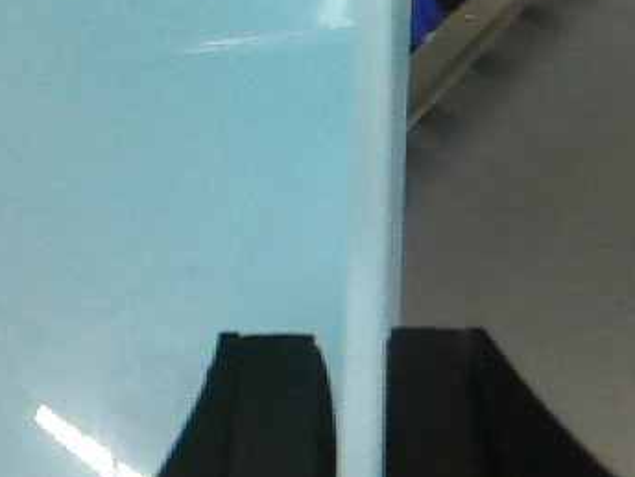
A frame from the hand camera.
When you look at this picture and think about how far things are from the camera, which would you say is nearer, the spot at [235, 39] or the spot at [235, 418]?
The spot at [235, 418]

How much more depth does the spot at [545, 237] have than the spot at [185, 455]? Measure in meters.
~1.147 metres

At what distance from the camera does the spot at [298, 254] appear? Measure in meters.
~0.204 metres

